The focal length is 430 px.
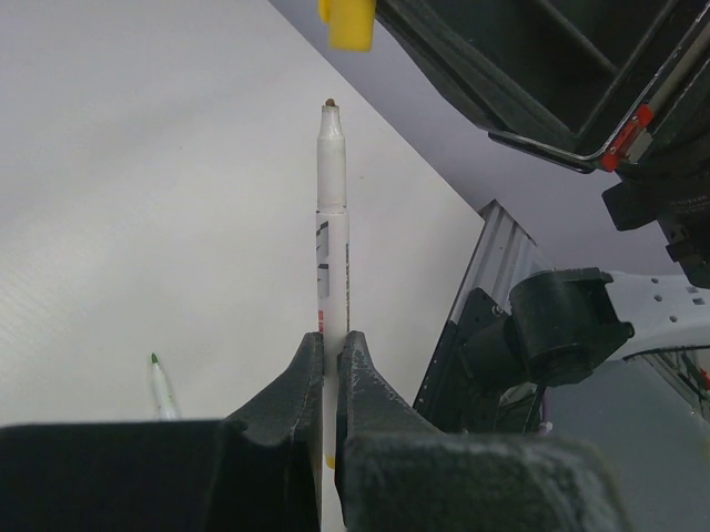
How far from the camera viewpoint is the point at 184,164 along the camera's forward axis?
0.359 m

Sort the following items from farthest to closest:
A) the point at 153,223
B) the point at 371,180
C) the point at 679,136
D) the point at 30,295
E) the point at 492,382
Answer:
the point at 371,180
the point at 492,382
the point at 153,223
the point at 30,295
the point at 679,136

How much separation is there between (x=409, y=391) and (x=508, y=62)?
1.043 ft

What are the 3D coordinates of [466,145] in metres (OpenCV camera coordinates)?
(0.154, -0.180, 0.625)

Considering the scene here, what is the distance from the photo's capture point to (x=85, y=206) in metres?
0.294

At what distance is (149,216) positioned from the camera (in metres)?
0.318

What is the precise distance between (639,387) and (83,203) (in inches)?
29.83

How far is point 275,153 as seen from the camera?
1.412 feet

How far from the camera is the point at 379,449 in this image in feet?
0.122

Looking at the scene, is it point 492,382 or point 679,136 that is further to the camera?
point 492,382

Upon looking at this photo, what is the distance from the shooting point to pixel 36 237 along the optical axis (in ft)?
0.873

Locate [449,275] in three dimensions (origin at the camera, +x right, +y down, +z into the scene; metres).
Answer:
(0.105, 0.007, 0.508)

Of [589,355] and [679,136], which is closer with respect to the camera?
[679,136]

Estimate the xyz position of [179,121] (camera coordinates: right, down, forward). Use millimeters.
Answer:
(-159, -131, 376)

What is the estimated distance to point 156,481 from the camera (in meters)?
0.034

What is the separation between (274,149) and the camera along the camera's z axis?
432 mm

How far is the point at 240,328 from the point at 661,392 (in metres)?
0.720

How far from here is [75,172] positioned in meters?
0.300

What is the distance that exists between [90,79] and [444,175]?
0.471 metres

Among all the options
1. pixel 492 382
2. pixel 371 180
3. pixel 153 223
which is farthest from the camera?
pixel 371 180

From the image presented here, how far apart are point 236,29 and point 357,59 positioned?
18.6 cm

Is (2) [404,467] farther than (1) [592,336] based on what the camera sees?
No

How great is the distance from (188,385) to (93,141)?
0.197 m
